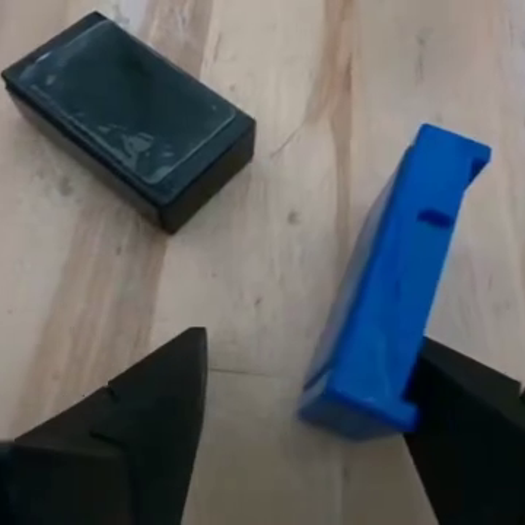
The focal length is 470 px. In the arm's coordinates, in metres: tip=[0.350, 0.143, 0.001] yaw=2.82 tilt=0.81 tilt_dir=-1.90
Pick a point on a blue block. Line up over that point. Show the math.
Blue block: pixel (394, 285)
Spot straight below the gripper: (296, 347)
Error right in the image ≈ 0.014 m
Error up in the image ≈ 0.000 m
Image right, in the arm's axes = (cos(yaw), sin(yaw)) = (cos(2.82), sin(2.82)) = (-0.949, 0.316)
Image up, in the arm's axes = (-sin(yaw), cos(yaw)) = (-0.316, -0.949)
Move = error right · image right + error up · image up = 0.014 · (-0.949, 0.316) + 0.000 · (-0.316, -0.949) = (-0.013, 0.004) m
Target = tip + move = (0.350, 0.143) + (-0.013, 0.004) = (0.337, 0.147) m
Distance to move = √((-0.013)² + 0.004²) = 0.014 m
Already lined up (within 0.02 m)? 0.014 < 0.02, so yes
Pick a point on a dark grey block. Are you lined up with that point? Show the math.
Dark grey block: pixel (131, 118)
Spot straight below the gripper: (296, 347)
Error right in the image ≈ -0.040 m
Error up in the image ≈ 0.050 m
Image right, in the arm's axes = (cos(yaw), sin(yaw)) = (cos(2.82), sin(2.82)) = (-0.949, 0.316)
Image up, in the arm's axes = (-sin(yaw), cos(yaw)) = (-0.316, -0.949)
Move = error right · image right + error up · image up = -0.040 · (-0.949, 0.316) + 0.050 · (-0.316, -0.949) = (0.022, -0.060) m
Target = tip + move = (0.350, 0.143) + (0.022, -0.060) = (0.372, 0.083) m
Distance to move = √(0.022² + (-0.060)²) = 0.064 m
Lined up (within 0.02 m)? 0.064 ≥ 0.02, so no
